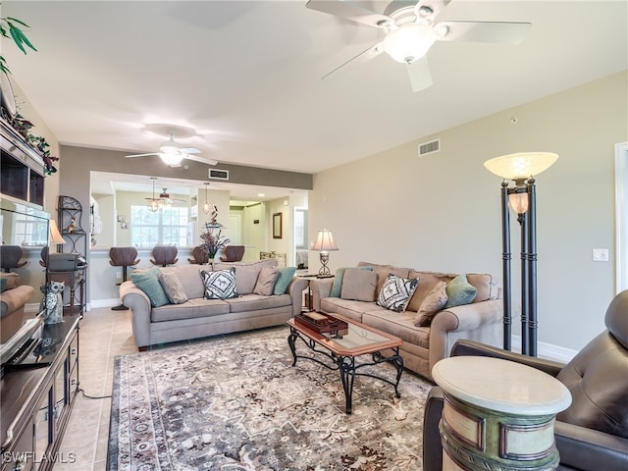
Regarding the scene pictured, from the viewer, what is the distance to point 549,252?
131 inches

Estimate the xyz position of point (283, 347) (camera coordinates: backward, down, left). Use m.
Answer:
(-3.53, 1.25, 0.34)

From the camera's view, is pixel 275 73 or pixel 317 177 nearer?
pixel 275 73

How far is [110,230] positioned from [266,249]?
15.5ft

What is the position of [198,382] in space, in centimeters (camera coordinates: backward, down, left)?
(-270, 125, 98)

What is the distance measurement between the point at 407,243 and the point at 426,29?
3535mm

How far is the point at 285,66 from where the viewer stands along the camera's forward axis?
2.67 meters

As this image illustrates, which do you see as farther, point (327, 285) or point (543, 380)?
point (327, 285)

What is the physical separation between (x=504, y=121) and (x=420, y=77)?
6.73 ft

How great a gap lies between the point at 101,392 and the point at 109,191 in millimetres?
7489

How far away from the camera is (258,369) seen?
295cm

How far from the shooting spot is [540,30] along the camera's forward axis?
225cm

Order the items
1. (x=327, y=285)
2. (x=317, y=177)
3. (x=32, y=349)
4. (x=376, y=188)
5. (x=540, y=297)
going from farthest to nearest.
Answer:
1. (x=317, y=177)
2. (x=376, y=188)
3. (x=327, y=285)
4. (x=540, y=297)
5. (x=32, y=349)

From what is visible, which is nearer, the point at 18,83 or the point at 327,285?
the point at 18,83

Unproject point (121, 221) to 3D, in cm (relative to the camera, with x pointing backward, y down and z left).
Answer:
(-979, -44, 593)

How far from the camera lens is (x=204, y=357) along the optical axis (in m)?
3.25

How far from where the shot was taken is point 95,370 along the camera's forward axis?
9.67 feet

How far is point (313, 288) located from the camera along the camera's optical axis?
13.9 feet

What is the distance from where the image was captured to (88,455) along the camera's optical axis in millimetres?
1812

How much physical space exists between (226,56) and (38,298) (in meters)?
2.13

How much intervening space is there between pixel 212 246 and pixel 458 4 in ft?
14.2

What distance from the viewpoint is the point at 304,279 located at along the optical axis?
15.0 feet

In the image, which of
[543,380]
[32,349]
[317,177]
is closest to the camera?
[543,380]
